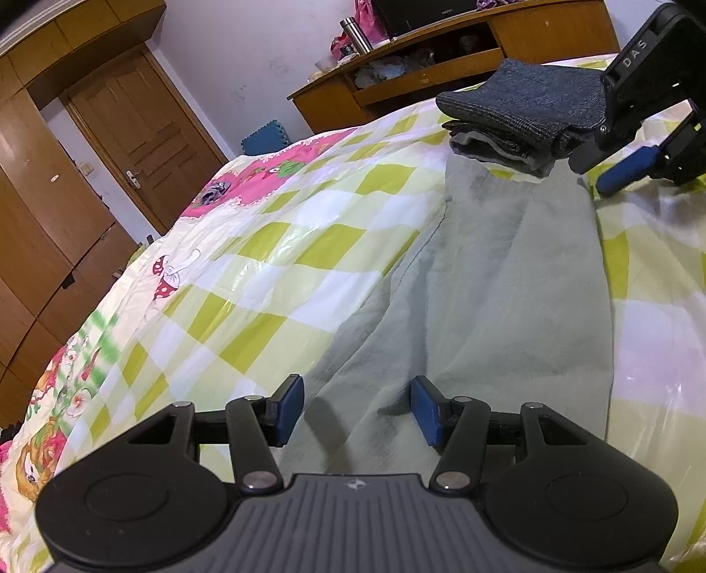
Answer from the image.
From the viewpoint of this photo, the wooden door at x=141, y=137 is 199.6 centimeters away.
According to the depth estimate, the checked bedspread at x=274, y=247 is 35.4 centimeters from the camera.
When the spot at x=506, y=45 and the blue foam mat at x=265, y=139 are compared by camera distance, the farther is the blue foam mat at x=265, y=139.
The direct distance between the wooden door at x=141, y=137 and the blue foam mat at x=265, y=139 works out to 108.4 centimeters.
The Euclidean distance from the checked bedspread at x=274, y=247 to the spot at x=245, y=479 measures 31.9 centimeters.
